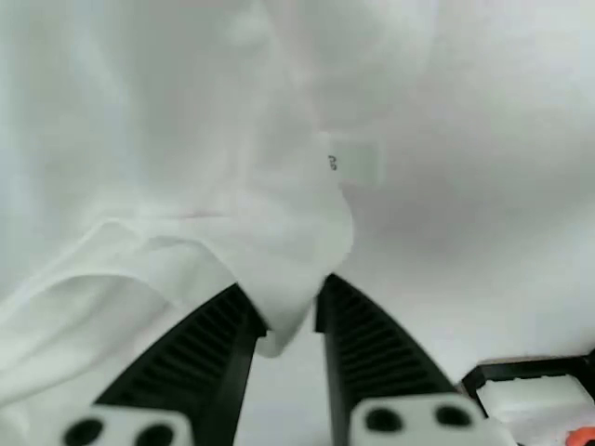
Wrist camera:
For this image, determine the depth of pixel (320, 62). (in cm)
13.0 centimetres from the camera.

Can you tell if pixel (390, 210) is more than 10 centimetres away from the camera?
Yes.

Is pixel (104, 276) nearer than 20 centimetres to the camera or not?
Yes.

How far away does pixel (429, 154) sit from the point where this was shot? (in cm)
Looks like 14.9 centimetres.

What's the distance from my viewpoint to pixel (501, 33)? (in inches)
Its depth is about 5.1 inches.

